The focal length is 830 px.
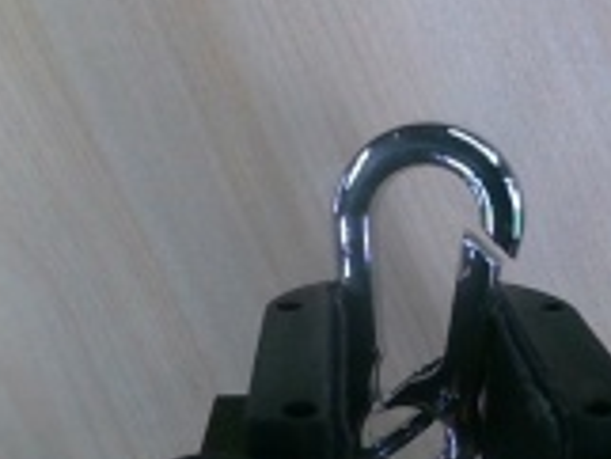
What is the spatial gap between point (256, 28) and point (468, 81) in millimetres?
39

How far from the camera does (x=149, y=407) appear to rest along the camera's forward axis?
0.162 m

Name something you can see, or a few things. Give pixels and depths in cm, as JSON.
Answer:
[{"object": "snap hook", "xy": [423, 305], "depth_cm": 15.4}]

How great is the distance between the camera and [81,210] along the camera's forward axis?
0.517 ft

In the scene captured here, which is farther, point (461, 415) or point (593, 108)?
point (593, 108)

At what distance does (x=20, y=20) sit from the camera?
15.4 centimetres

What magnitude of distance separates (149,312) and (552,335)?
0.306ft

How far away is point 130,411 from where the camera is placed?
0.162m

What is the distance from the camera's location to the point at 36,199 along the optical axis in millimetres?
158

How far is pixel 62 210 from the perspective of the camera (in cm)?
15.8

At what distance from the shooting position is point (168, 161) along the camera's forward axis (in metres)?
0.156

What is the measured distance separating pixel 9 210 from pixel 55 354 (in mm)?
29

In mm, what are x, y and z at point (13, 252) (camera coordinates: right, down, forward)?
(-55, 5, 159)

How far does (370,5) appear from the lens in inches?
5.88

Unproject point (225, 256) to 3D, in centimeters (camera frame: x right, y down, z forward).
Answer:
(-1.5, 0.5, 15.7)

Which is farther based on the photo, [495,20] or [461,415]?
[495,20]

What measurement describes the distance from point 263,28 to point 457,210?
0.048 m
